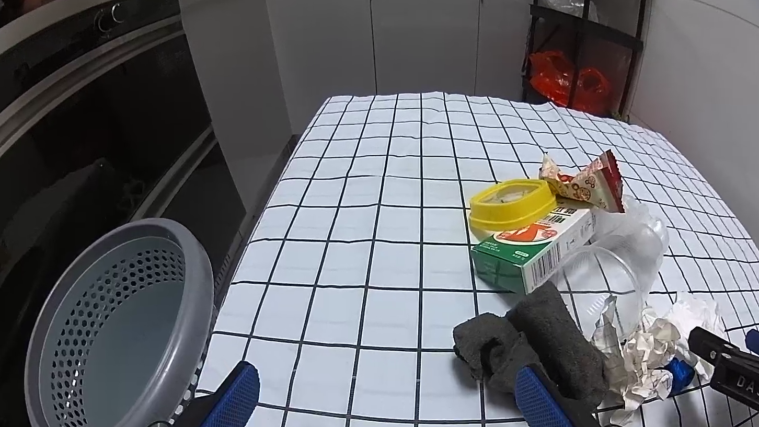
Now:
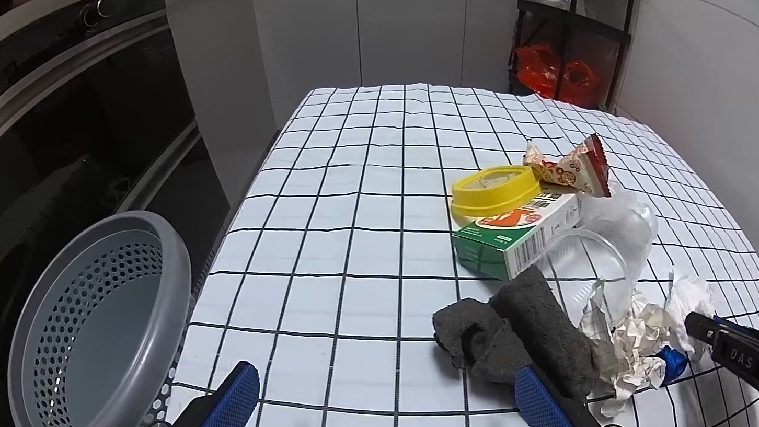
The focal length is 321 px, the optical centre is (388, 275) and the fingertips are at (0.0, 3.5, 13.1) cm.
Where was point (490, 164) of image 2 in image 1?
[507, 176]
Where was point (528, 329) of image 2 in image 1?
[543, 343]
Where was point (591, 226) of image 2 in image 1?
[604, 241]
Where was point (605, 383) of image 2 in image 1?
[614, 394]
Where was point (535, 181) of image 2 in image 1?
[551, 196]
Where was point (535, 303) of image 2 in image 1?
[550, 318]
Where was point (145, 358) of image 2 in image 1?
[170, 365]
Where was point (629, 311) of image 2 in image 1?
[639, 325]
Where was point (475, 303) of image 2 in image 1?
[493, 317]
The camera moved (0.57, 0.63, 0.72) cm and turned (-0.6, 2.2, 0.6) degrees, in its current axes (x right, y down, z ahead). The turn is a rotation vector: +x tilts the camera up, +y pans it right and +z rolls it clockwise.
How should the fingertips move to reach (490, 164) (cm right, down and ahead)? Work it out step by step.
Same point in image 1: (507, 176)
Lens distortion: small
Corrected for the turn = (507, 176) rotated by (0.6, -2.2, -0.6) degrees = (492, 172)
Parallax in y = 172 - 164 = 8 px, too small to triangulate
Depth ≈ 31.3 cm
Right of the camera ≈ 10.8 cm
Down from the camera ≈ -11.7 cm
Offset = (right, down, depth) - fingertips = (10.8, -11.7, 31.3) - (0.0, 3.5, 13.1) = (10.8, -15.2, 18.2) cm
Between the fingers? no
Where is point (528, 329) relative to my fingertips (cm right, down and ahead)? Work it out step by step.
Same point in image 1: (543, 343)
Lens distortion: too large to triangulate
Depth ≈ 15.3 cm
Right of the camera ≈ 7.2 cm
Down from the camera ≈ 2.8 cm
Offset = (right, down, depth) - fingertips = (7.2, 2.8, 15.3) - (0.0, 3.5, 13.1) = (7.2, -0.7, 2.2) cm
Between the fingers? no
